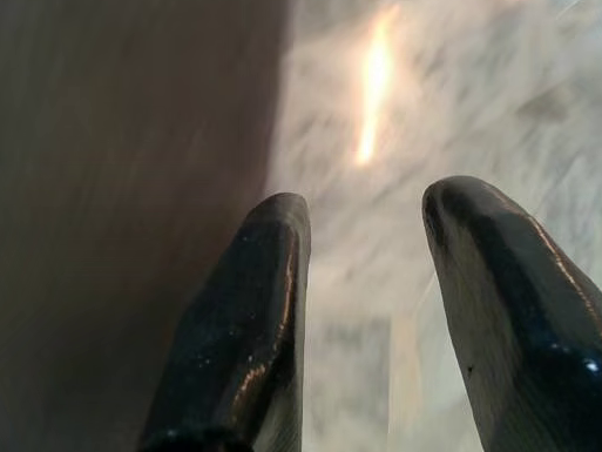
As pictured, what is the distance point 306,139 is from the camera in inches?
28.27

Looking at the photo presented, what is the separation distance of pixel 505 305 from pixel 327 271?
25.25 inches

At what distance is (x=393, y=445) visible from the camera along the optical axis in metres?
0.724

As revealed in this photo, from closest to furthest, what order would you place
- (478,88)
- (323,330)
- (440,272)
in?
1. (440,272)
2. (323,330)
3. (478,88)

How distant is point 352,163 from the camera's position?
73.9 centimetres

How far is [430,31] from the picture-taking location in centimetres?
81.1

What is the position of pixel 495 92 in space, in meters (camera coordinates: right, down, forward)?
(0.351, -0.242, 0.844)

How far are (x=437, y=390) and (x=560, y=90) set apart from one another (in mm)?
605

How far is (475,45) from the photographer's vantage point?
837 millimetres

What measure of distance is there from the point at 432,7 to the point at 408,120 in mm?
217

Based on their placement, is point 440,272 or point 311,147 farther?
point 311,147

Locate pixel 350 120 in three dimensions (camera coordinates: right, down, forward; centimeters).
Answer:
(7.9, -17.0, 74.9)

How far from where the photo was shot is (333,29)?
0.761 meters

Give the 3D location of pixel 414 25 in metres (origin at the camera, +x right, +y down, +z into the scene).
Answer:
(0.197, -0.349, 0.803)

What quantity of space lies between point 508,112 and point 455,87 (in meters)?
0.116

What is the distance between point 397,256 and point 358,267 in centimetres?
7.1

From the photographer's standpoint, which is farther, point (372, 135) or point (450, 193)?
point (372, 135)

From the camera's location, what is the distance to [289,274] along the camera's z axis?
6.7 centimetres

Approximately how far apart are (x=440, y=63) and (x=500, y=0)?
196 millimetres

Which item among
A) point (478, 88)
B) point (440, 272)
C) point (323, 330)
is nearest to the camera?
point (440, 272)

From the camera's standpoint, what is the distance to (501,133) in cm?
84.2

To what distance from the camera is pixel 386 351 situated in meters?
0.730
